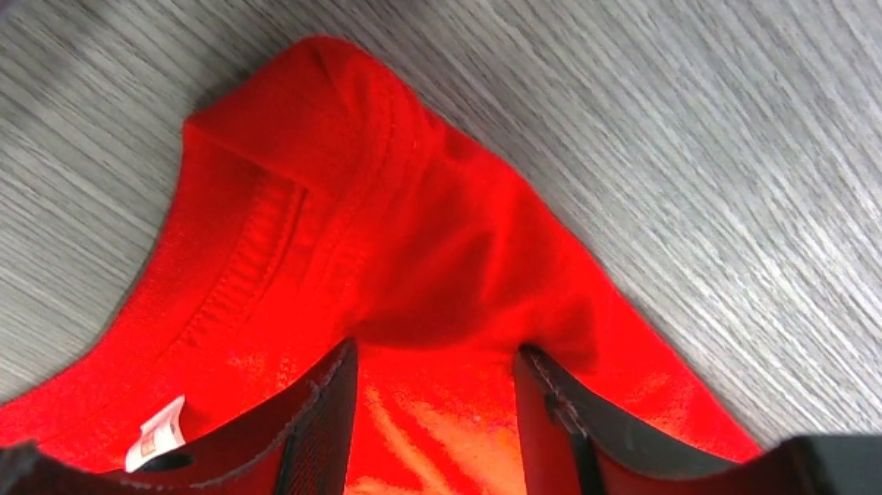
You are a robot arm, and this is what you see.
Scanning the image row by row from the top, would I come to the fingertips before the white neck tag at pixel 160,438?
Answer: yes
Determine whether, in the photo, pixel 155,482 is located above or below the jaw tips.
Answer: below
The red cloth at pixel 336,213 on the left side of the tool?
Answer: yes
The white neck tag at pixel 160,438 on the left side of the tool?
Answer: yes
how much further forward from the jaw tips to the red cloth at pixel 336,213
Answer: about 0.5 inches
